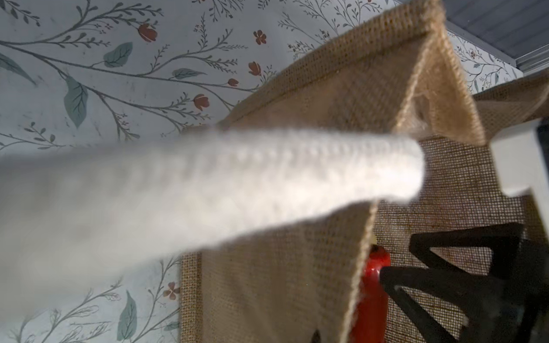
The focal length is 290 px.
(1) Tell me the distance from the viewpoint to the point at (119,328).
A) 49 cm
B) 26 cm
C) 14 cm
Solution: B) 26 cm
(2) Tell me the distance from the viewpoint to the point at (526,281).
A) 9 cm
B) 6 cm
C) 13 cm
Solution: C) 13 cm
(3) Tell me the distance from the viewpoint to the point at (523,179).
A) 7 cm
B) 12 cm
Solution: B) 12 cm
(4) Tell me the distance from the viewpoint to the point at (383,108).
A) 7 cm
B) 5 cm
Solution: A) 7 cm
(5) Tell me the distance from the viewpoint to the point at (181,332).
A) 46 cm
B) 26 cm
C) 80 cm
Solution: B) 26 cm
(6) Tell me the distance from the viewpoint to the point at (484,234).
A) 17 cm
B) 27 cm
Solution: A) 17 cm
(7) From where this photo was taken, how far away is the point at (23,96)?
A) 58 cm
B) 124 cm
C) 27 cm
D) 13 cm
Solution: C) 27 cm
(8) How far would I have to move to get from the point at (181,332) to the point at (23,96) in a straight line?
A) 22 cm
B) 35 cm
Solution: A) 22 cm
